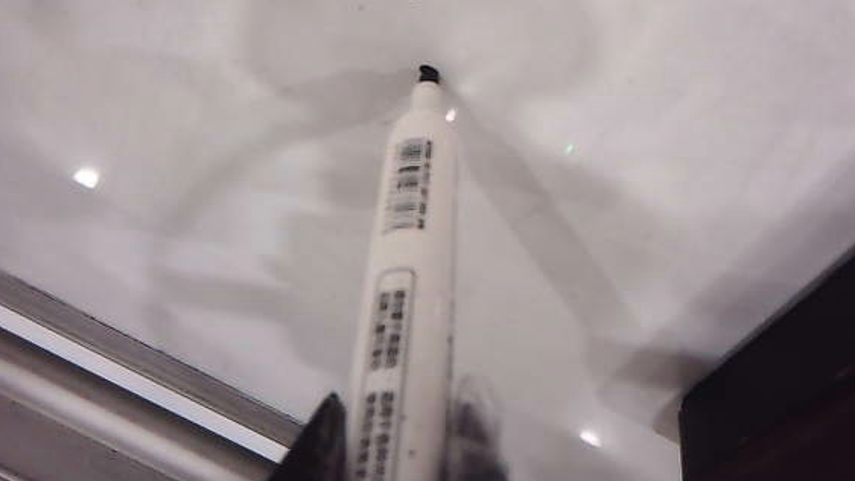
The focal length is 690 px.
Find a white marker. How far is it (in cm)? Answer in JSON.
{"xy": [403, 361], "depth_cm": 9.8}
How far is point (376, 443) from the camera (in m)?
0.088
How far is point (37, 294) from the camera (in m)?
0.256
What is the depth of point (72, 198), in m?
0.220
